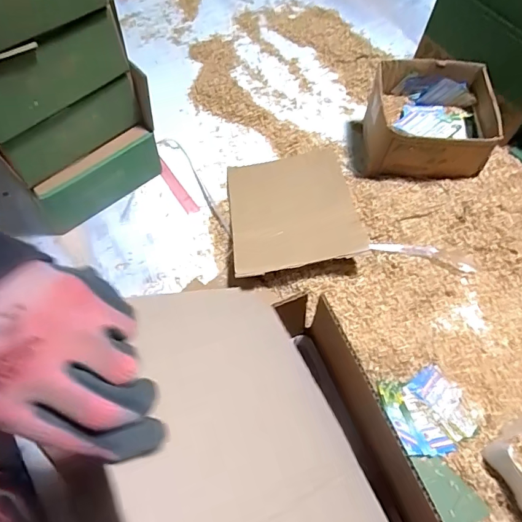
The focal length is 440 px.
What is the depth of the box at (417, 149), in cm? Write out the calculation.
Edges: (362, 123), (502, 123)
Real span: about 22.7 cm
Apparent span = 502 - 362 = 140 px
Distance = focal length * real span / apparent span = 440 * 22.7 / 140 = 71.3 cm
